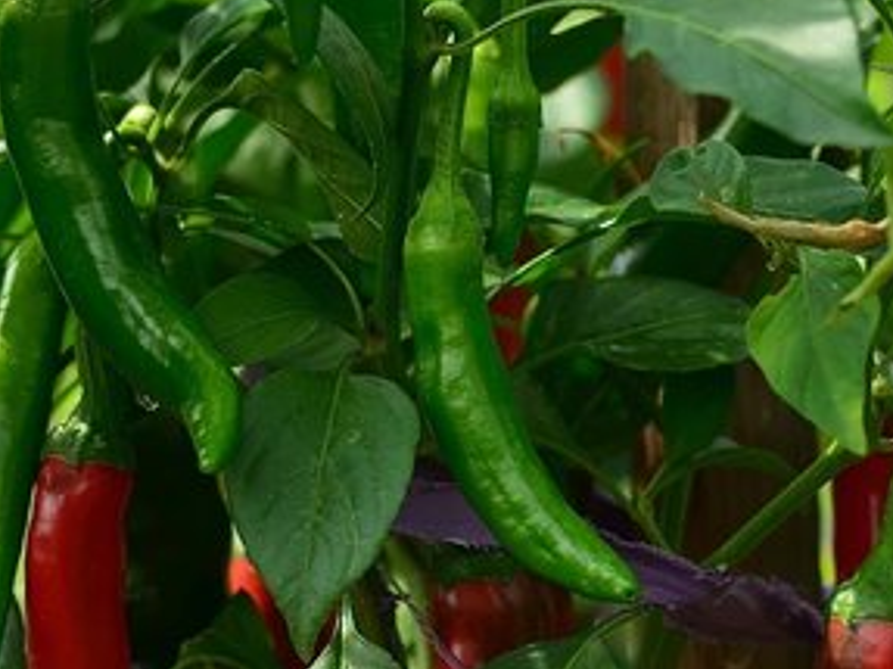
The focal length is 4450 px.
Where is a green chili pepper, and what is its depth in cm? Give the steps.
Location: (486, 384)
Edges: (455, 66), (555, 583)
Span in pixels = sqrt((555 - 455)^2 + (583 - 66)^2) = 527 px
Real span ≈ 7.5 cm
Distance from the camera = focal length * real span / span in pixels = 4450 * 7.5 / 527 = 63.3 cm
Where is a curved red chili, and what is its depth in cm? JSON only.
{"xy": [76, 664], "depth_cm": 69.8}
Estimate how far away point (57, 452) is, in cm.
69.5
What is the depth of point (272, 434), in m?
0.65
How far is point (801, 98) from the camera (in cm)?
58.5
